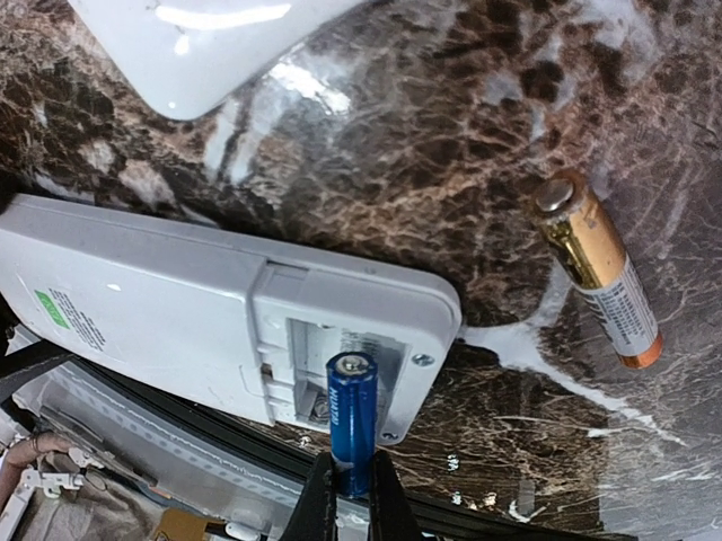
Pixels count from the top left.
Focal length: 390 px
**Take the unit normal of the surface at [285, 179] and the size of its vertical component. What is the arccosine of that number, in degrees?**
0

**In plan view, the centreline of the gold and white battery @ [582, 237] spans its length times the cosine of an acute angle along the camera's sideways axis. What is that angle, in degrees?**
44

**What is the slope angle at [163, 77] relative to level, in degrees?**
5

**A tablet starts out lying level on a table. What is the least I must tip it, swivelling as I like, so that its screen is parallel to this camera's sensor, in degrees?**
44

